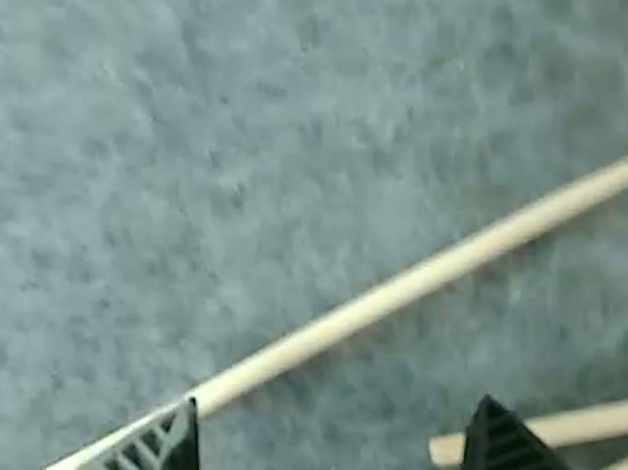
What's the camera's distance to point column 426, row 406, in m? Roughly is fine. Format: JSON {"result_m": 0.15}
Find the depth of point column 416, row 40. (in m) Roughly is fine. Format: JSON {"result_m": 0.18}
Depth to point column 118, row 182, please. (in m) Roughly is fine. Format: JSON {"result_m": 0.17}
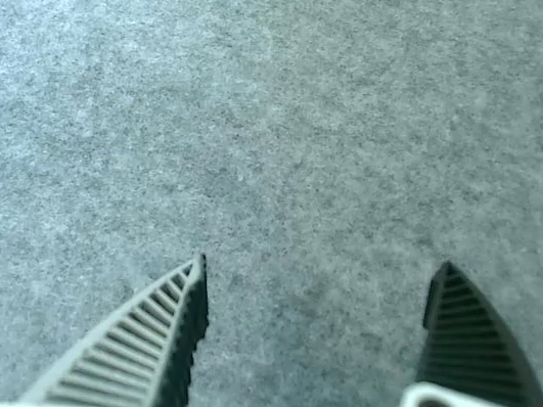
What's the camera's distance to point column 214, row 261, in m? Roughly is fine. Format: JSON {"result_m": 0.19}
Find the depth of point column 79, row 109. (in m) Roughly is fine. Format: JSON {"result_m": 0.21}
Depth to point column 76, row 258, please. (in m) Roughly is fine. Format: JSON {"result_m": 0.19}
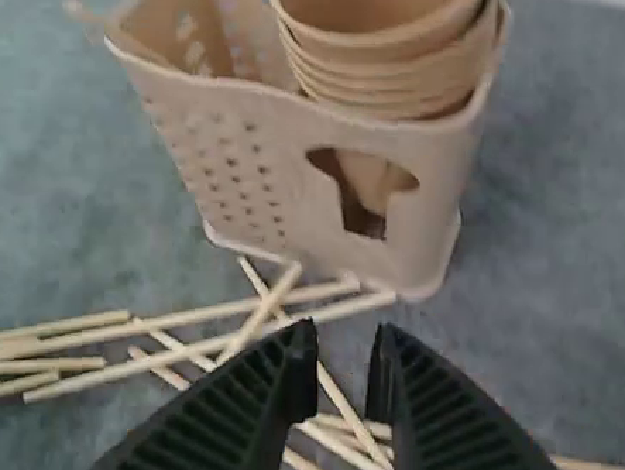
What's the camera's distance to point column 68, row 44, in m? Roughly is fine. Format: JSON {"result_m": 0.48}
Find the depth of point column 419, row 188. (in m) Roughly is fine. Format: JSON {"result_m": 0.26}
Depth to point column 79, row 315, please. (in m) Roughly is fine. Format: JSON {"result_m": 0.37}
